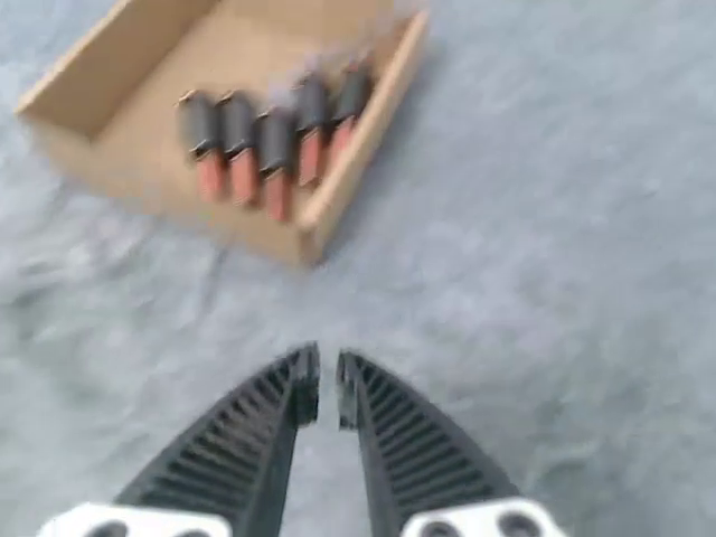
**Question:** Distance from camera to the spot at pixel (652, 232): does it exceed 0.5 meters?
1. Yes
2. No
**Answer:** 2. No

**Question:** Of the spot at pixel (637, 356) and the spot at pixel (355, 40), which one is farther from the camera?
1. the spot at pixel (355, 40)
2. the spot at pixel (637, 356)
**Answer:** 1. the spot at pixel (355, 40)

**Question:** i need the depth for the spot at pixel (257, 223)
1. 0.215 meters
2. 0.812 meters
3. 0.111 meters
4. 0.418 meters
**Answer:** 1. 0.215 meters

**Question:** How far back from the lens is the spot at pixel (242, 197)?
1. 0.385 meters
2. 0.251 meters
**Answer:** 2. 0.251 meters

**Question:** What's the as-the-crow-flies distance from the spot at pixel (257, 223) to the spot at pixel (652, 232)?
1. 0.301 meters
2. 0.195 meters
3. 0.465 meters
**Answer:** 2. 0.195 meters

